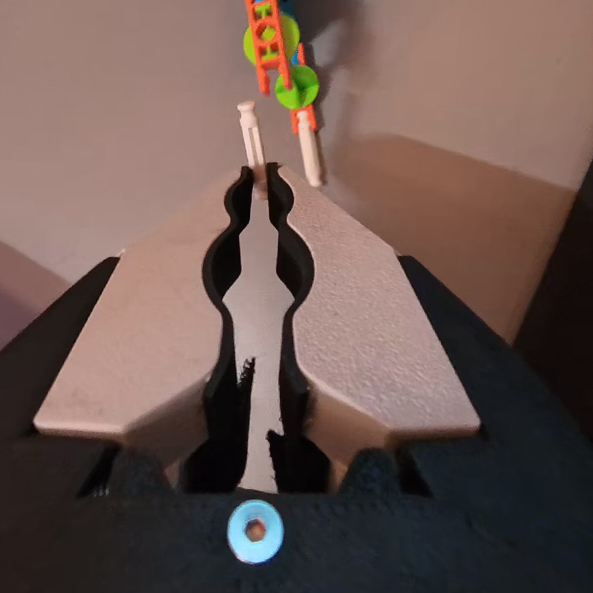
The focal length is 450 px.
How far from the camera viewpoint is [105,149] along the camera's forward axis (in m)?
0.206

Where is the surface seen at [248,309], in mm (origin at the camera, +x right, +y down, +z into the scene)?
(-22, 4, 201)

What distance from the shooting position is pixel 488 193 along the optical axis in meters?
0.182

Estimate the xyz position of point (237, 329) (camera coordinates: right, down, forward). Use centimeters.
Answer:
(-2.7, 1.3, 20.3)

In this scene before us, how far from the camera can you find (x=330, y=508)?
5.7 centimetres

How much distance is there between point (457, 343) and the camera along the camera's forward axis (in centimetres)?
8.1

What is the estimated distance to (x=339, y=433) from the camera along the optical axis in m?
0.073

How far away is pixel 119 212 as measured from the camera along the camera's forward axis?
20.7cm

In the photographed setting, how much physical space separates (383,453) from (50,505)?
4.2 cm

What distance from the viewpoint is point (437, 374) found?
76 mm

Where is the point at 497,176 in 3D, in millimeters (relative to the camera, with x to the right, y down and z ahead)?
(79, -49, 180)

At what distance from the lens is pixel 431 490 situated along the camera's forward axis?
0.063m

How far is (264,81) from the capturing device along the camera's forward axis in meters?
0.132
